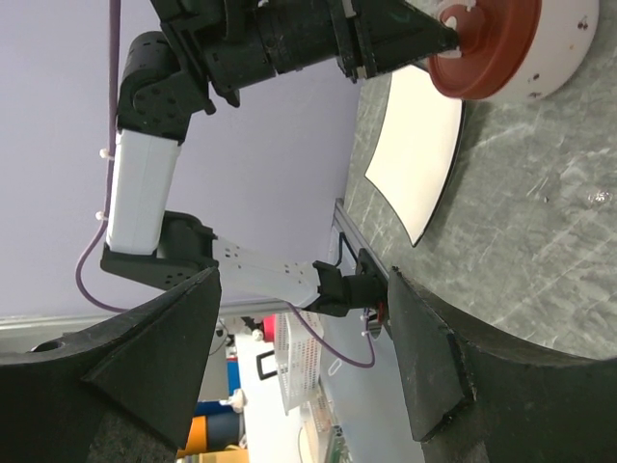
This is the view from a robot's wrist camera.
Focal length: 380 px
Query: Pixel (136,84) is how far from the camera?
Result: About 296 millimeters from the camera.
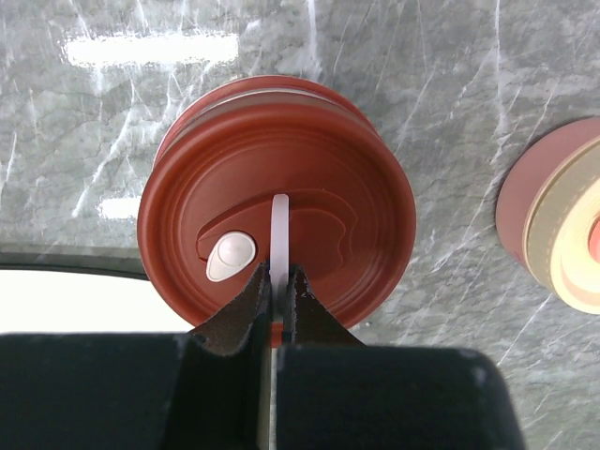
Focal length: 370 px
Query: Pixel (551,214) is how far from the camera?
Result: About 205 millimeters from the camera.
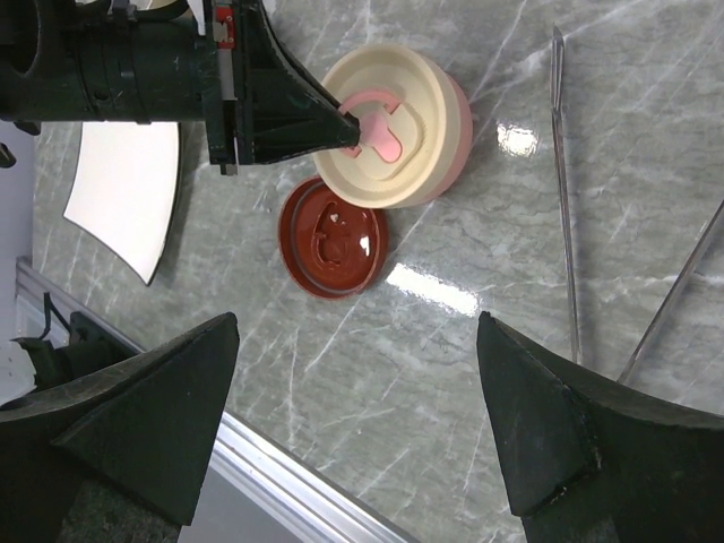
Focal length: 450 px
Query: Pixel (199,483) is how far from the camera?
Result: About 119 millimeters from the camera.
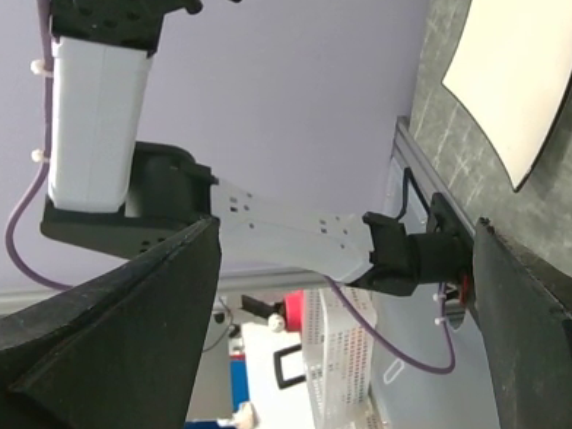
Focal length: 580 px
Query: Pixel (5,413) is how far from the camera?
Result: About 69 millimeters from the camera.
